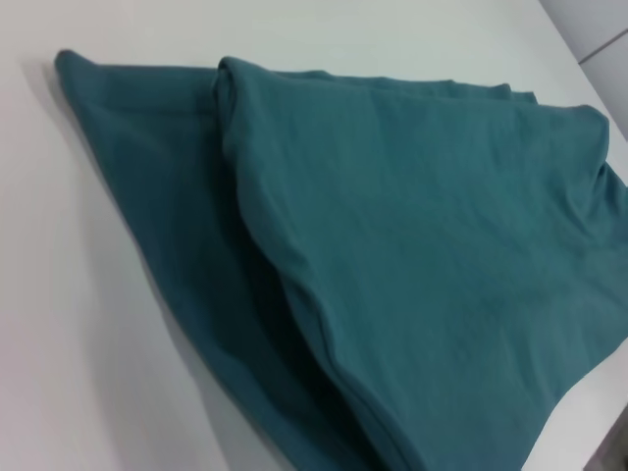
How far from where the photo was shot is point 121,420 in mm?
192

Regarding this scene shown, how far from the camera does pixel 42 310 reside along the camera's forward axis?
0.192 m

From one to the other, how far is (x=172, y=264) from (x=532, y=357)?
232mm

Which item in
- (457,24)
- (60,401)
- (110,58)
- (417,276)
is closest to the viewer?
(60,401)

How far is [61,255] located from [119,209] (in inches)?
1.25

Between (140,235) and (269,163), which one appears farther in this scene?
(269,163)

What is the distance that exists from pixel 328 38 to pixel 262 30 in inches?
2.54

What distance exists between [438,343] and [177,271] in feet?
0.473

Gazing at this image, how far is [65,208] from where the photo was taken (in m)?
0.214

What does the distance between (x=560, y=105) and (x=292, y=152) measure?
532 millimetres

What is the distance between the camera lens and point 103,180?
23.0 centimetres

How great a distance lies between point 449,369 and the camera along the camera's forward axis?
301 mm

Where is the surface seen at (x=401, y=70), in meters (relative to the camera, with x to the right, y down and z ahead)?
(0.071, -0.129, 0.455)

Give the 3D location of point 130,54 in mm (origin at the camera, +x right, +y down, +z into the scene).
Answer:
(-80, -84, 272)

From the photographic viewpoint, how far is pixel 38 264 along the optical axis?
198 millimetres

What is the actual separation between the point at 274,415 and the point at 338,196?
0.397ft

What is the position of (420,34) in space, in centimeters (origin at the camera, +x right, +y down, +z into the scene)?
(9.6, -17.5, 51.3)

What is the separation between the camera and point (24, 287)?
19.1 centimetres

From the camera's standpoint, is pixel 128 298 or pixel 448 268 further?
pixel 448 268

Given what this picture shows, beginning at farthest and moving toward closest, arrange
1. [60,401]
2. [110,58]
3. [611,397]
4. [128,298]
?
[611,397], [110,58], [128,298], [60,401]

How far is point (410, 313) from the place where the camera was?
0.990 ft

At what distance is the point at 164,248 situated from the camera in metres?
0.231

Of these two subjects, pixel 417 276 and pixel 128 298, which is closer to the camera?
pixel 128 298
